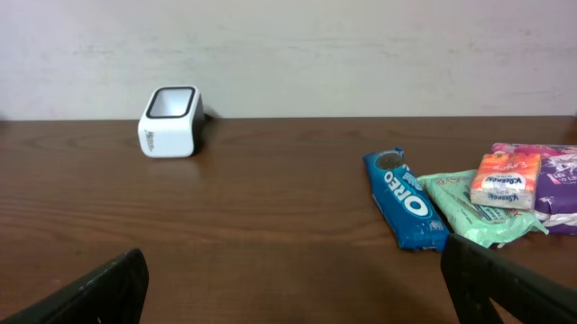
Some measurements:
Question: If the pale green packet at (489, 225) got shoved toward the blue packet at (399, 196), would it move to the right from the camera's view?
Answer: no

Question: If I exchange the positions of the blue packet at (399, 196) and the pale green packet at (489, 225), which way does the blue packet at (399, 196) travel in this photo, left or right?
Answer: right

